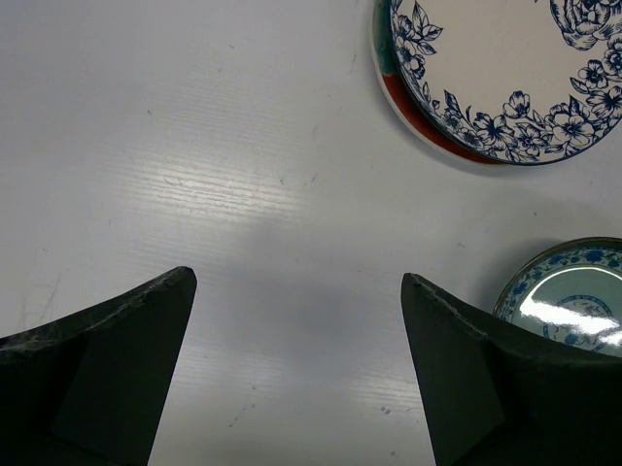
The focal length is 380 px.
Input: Please give distance of the floral plate @ 505,68 from the spot at pixel 333,324.
Output: 250 millimetres.
Input: Estimate depth: the red-and-teal plate @ 408,97.
Output: 293 millimetres.
Input: Is the spot at pixel 333,324 more distant from the camera than 200 millimetres? Answer yes or no.
Output: Yes.
Input: How far into the scene is the spot at pixel 316,211, counting from the camera?
Output: 317 millimetres.
Input: What's the range from the camera to the spot at pixel 272,399?
Output: 318 millimetres.
Input: i need the depth for the floral plate @ 505,68
Output: 301 millimetres.
